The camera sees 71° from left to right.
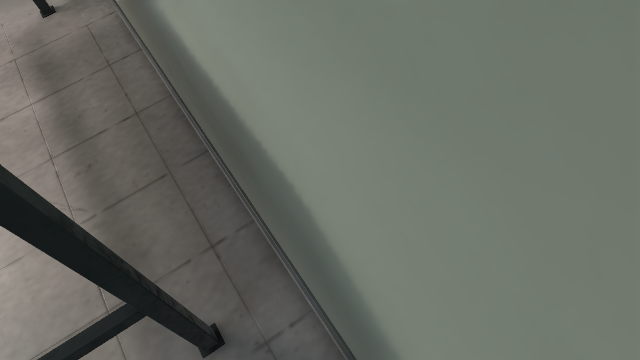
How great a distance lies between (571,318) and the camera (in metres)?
0.12

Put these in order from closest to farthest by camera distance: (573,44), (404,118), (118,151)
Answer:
1. (573,44)
2. (404,118)
3. (118,151)

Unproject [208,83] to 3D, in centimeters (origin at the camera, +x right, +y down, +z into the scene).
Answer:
(-13.4, -11.6, 53.5)

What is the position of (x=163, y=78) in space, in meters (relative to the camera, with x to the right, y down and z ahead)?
(-0.512, -0.332, 1.459)

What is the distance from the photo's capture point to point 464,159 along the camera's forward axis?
119 millimetres

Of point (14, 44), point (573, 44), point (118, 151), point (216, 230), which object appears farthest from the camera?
point (14, 44)

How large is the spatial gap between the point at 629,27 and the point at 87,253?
661 mm

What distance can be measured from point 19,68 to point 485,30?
2.08 metres

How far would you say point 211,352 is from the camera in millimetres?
1054

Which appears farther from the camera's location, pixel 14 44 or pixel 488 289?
pixel 14 44

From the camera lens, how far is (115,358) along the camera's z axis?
1.08 metres

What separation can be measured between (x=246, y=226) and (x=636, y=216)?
1185 millimetres

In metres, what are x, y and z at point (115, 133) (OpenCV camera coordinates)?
(-0.679, -0.154, 1.481)

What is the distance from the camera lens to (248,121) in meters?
0.42

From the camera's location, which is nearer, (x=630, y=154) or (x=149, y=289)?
(x=630, y=154)

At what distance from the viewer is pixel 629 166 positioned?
74 mm

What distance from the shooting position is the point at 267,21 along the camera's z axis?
20.2 cm

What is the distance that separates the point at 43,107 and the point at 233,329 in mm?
1121

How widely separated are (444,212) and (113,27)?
1.97 m

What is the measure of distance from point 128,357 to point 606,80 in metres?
1.21

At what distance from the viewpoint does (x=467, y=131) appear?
11.0cm

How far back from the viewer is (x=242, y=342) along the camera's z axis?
1061mm

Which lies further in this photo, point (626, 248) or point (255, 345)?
point (255, 345)
